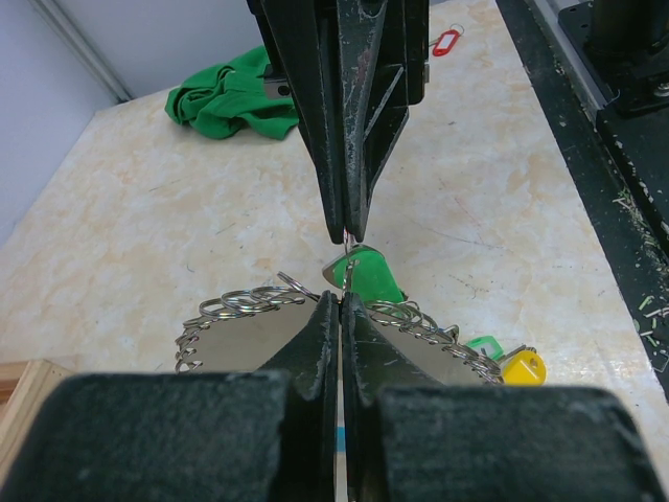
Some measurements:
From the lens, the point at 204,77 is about 565mm away.
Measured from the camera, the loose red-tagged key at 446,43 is 514mm away.
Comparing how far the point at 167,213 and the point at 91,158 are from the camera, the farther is the point at 91,158.
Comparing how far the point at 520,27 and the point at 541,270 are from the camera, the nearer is the point at 541,270.
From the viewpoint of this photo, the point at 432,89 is 467mm away.
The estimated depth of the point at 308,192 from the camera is 427mm.
